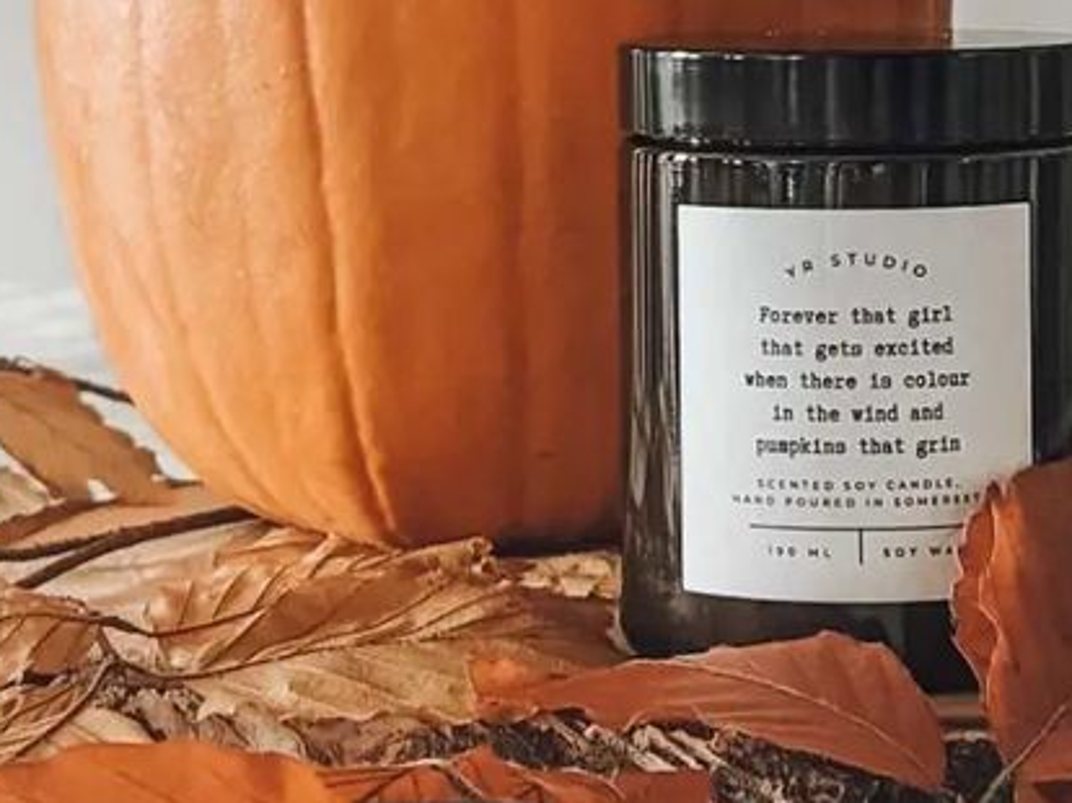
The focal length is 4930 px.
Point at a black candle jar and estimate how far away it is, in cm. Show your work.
Pixel: (848, 325)
Edges: (749, 638), (938, 45)
Size in the image = sqrt((938 - 749)**2 + (638 - 45)**2) = 622 px
True size ~ 9.3 cm
Depth = focal length * true size / size in the image = 4930 * 9.3 / 622 = 73.7 cm
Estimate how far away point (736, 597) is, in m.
0.736
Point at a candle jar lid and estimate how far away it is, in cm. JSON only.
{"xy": [866, 94], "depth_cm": 72.8}
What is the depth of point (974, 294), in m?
0.731
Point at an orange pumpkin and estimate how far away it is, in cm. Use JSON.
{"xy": [423, 47], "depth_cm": 81.0}
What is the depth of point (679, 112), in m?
0.739
